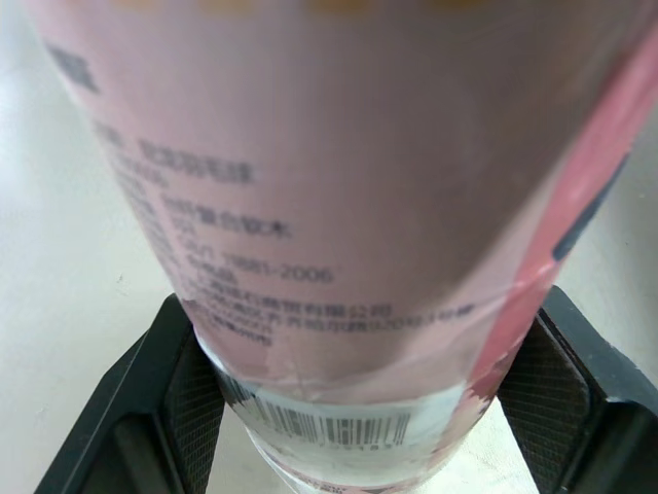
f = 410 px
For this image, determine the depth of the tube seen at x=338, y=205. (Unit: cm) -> 4.0 centimetres
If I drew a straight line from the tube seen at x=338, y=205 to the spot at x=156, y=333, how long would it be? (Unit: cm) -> 4.3 centimetres
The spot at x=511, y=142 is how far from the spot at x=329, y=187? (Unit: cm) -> 1.8 centimetres
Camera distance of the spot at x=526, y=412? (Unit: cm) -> 7.0 centimetres
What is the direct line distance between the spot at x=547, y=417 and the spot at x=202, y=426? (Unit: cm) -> 5.8 centimetres
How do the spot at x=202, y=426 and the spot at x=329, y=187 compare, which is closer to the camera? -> The spot at x=329, y=187
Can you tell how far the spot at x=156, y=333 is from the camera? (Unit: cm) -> 6.6 centimetres
